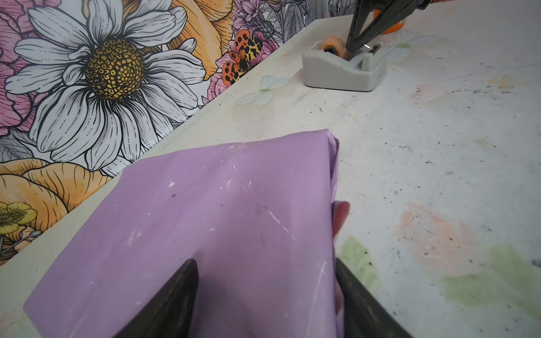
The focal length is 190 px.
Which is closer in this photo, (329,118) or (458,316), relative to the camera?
(458,316)

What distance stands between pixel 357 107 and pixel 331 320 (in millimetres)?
247

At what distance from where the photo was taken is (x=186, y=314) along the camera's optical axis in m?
0.086

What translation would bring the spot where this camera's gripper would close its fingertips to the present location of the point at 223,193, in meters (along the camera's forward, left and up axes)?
(0.029, 0.026, 0.032)

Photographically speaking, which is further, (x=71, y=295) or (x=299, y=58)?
(x=299, y=58)

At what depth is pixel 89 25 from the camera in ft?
0.990

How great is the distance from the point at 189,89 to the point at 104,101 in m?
0.159

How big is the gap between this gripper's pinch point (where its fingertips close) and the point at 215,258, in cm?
2.4

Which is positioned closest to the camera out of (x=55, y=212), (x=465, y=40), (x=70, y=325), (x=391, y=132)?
(x=70, y=325)

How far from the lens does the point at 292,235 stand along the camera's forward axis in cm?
8.9

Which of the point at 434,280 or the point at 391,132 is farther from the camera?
the point at 391,132

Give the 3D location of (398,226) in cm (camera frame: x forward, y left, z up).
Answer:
(15.1, -10.7, -4.7)

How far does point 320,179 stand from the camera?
0.346ft

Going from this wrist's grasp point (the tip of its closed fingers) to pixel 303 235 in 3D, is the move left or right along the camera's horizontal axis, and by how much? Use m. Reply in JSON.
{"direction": "right", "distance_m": 0.019}

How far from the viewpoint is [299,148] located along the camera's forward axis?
0.411 ft

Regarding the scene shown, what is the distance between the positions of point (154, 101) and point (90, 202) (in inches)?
8.29

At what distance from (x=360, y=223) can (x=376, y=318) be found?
0.109 m

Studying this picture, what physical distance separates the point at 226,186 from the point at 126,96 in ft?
1.189

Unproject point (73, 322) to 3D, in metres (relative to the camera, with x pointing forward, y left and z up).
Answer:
(0.102, 0.102, -0.081)

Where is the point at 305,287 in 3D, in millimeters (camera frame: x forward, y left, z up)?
(74, -16, -46)

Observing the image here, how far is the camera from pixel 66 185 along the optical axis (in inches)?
13.82

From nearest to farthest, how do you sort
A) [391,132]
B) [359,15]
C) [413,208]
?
[413,208] < [391,132] < [359,15]

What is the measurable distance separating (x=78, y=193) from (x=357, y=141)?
494 mm

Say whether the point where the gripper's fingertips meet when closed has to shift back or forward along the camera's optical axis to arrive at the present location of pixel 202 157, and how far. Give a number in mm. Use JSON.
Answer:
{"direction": "forward", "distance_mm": 64}

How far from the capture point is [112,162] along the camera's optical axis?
15.15 inches

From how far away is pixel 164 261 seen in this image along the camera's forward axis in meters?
0.107

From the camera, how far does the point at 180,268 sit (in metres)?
0.087
